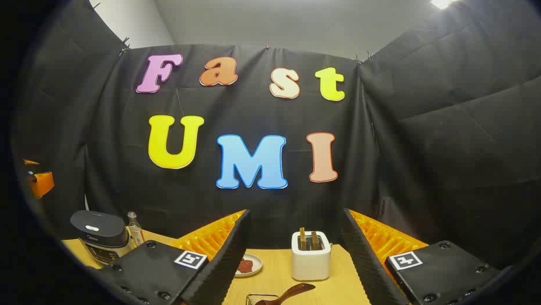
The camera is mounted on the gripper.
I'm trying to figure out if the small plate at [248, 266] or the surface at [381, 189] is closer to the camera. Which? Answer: Between the small plate at [248, 266] and the surface at [381, 189], the one more in the foreground is the small plate at [248, 266].
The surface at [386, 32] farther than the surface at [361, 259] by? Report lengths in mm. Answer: The depth of the surface at [386, 32] minus the depth of the surface at [361, 259] comes out to 1720mm.
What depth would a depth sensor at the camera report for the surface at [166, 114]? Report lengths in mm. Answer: The depth of the surface at [166, 114] is 928mm.
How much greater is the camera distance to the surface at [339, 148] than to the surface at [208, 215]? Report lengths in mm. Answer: The depth gap between the surface at [208, 215] and the farther surface at [339, 148] is 153mm.
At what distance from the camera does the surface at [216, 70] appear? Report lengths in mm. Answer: The camera is separated from the surface at [216, 70] by 1029mm.
